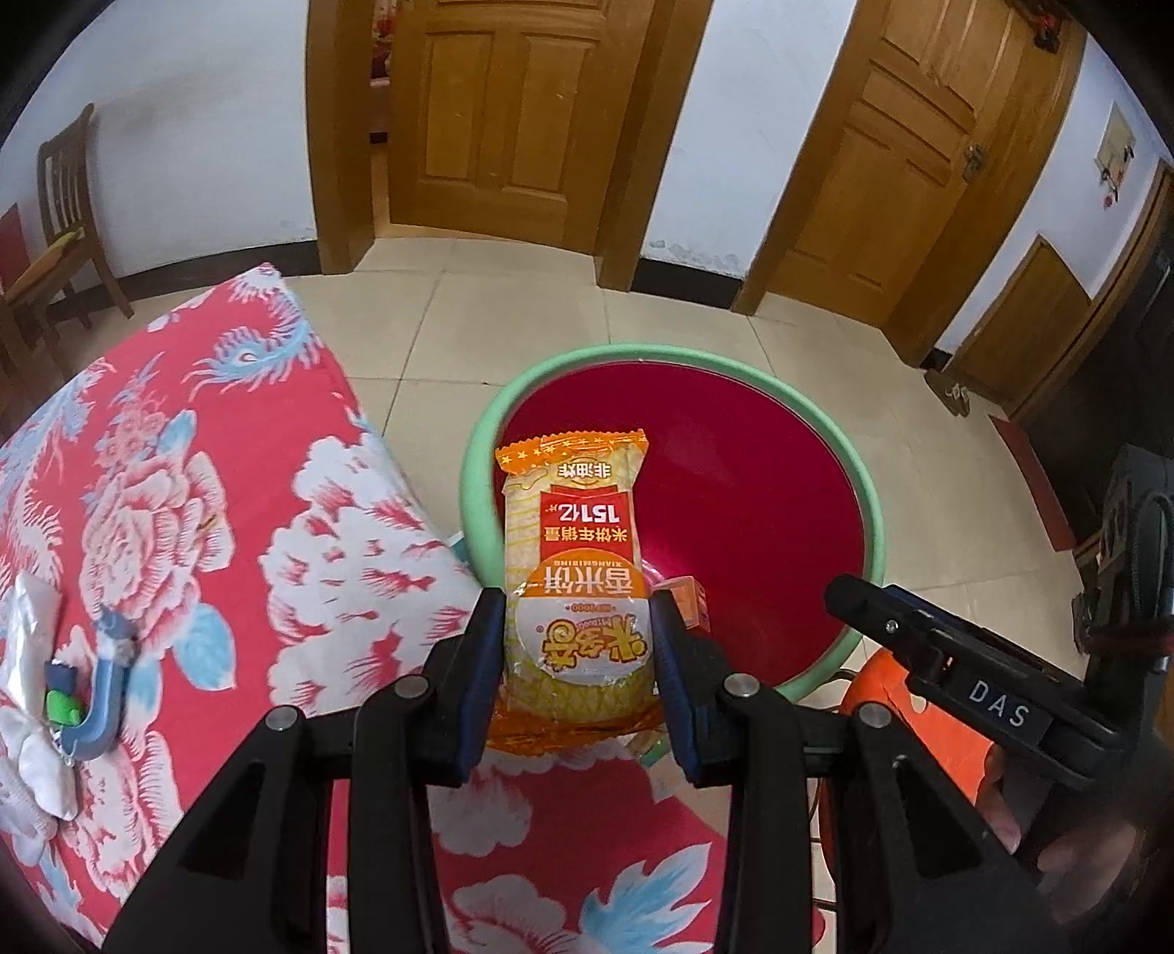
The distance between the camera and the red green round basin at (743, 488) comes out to 35.8 centimetres.
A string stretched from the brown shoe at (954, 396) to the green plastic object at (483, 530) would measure 203.3 centimetres.
